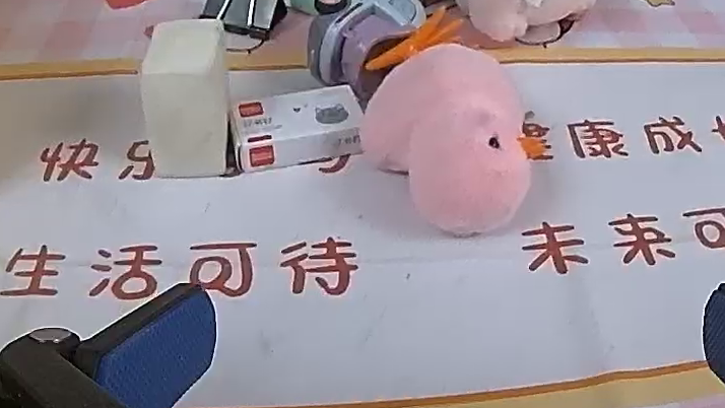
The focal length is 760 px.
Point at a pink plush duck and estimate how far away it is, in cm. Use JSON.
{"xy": [458, 141], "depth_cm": 26.6}
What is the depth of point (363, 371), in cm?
22.8
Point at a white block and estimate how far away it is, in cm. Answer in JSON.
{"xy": [186, 100], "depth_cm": 26.6}
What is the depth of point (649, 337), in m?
0.249
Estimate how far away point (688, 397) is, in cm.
22.9
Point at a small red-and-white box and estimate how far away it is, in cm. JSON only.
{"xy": [295, 128], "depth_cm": 30.0}
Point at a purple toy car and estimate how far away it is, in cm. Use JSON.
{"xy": [361, 40], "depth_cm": 32.6}
